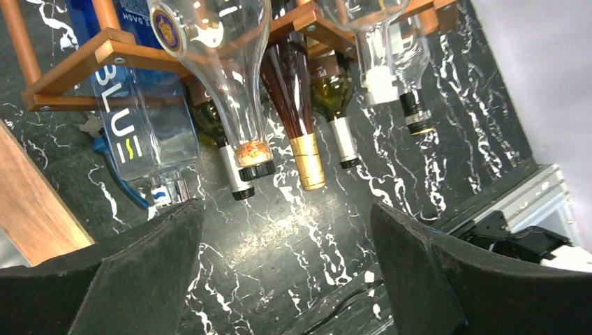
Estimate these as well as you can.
how far the blue-labelled bottle seen at (139, 125) from the wine bottle seen at (297, 104)
In m, please. Round it. 0.16
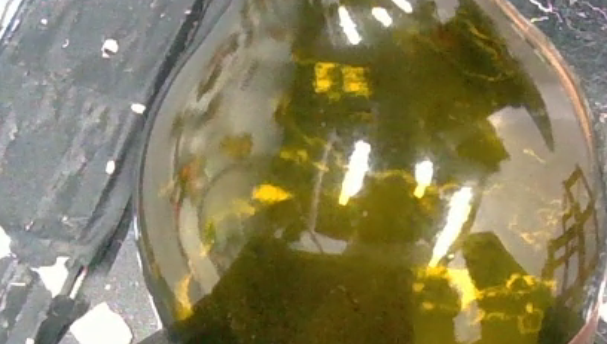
how far pixel (496, 255) from pixel (250, 230)
In m, please. Round it. 0.03
